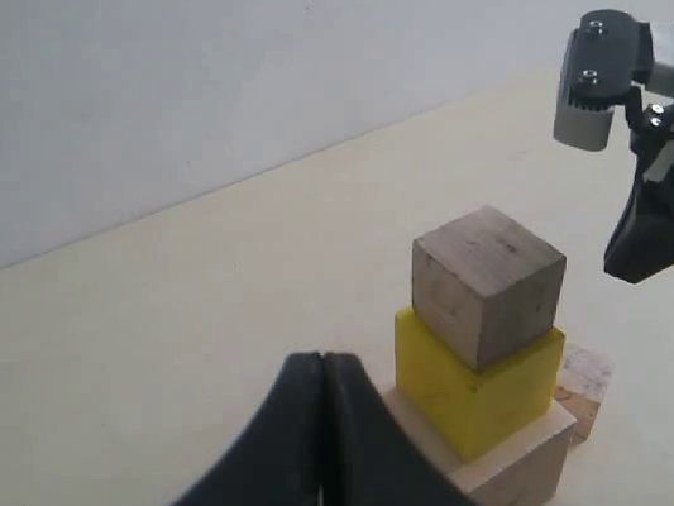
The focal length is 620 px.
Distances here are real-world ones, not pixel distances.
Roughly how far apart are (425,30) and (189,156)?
1.037 ft

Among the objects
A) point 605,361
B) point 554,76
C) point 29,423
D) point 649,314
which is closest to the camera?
point 605,361

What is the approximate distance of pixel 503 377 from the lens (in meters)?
0.304

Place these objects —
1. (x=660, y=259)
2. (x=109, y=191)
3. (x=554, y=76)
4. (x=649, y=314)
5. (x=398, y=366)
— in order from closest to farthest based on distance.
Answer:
1. (x=660, y=259)
2. (x=398, y=366)
3. (x=649, y=314)
4. (x=109, y=191)
5. (x=554, y=76)

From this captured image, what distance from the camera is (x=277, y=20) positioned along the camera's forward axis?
62.6 cm

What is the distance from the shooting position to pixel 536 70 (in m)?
0.864

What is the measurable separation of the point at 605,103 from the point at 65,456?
1.358 feet

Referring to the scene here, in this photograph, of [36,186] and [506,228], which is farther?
[36,186]

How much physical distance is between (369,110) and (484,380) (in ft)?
1.681

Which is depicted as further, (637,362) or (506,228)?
(637,362)

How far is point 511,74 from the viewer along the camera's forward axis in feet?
2.786

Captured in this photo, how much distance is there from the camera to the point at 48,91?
54.7 cm

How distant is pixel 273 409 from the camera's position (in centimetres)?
9.3

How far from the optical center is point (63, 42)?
53.2 cm

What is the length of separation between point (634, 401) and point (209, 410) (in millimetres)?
305

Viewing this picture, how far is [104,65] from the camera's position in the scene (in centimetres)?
56.0

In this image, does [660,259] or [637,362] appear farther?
[637,362]

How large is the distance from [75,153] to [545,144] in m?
0.505

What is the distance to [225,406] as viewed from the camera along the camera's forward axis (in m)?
0.470

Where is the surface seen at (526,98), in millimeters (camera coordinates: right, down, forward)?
(243, -199, 804)

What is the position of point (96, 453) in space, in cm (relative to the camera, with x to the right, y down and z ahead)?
(-17.1, 14.3, 44.8)

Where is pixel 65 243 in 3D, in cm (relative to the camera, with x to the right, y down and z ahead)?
(-27.9, -1.0, 63.6)

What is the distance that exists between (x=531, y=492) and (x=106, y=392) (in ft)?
1.038
